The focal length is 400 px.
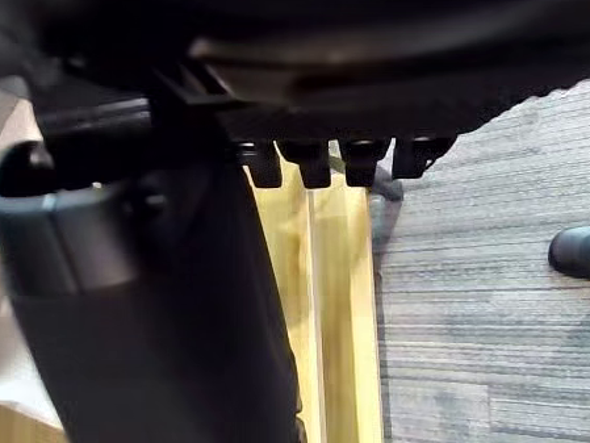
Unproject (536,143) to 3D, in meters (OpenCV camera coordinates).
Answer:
(0.327, -0.105, 0.520)

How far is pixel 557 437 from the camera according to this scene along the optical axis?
47.4 cm

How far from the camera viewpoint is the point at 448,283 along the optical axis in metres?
0.55

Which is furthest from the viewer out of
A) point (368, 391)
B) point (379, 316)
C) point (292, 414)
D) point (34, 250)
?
point (379, 316)

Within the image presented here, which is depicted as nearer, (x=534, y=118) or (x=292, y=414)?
(x=292, y=414)

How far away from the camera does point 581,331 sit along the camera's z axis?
1.559ft

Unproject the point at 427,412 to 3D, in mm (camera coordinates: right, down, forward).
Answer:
(192, 276, 549)

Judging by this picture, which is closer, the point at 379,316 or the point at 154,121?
the point at 154,121

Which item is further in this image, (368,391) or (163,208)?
(368,391)

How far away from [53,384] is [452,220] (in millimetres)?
574

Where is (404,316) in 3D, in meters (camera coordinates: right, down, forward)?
(0.164, 0.143, 0.579)

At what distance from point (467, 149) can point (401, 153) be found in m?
0.49

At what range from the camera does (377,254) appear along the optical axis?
1.994ft

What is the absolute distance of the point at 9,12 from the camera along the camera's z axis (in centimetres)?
4.4

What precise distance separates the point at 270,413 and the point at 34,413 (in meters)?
0.17

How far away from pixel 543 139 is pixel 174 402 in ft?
1.96

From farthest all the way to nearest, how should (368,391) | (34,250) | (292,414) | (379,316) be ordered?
(379,316), (368,391), (292,414), (34,250)

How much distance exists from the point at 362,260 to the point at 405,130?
0.45 meters

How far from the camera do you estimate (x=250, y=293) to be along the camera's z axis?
0.202ft

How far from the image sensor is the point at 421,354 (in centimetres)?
56.2

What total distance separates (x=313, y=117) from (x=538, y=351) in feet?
1.87

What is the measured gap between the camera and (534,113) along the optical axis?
1.721 feet

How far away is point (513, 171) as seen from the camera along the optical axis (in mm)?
530
